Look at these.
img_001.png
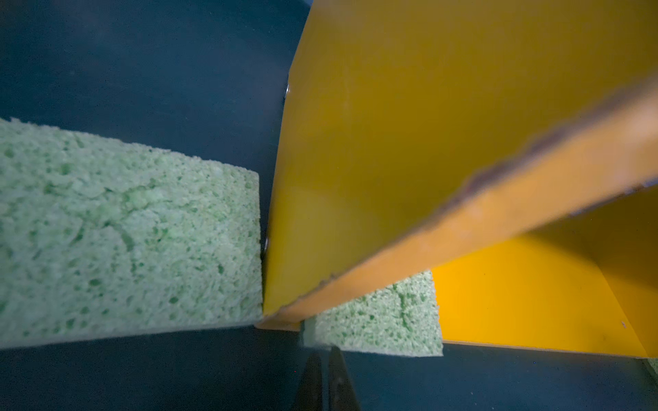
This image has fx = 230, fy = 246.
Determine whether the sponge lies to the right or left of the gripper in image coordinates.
left
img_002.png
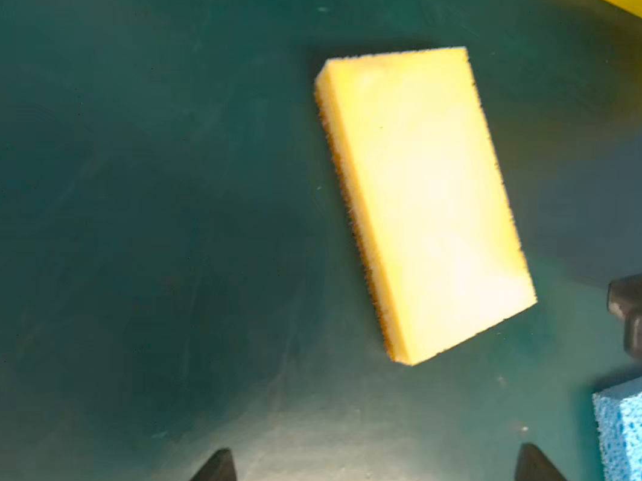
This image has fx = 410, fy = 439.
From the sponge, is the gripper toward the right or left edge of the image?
left
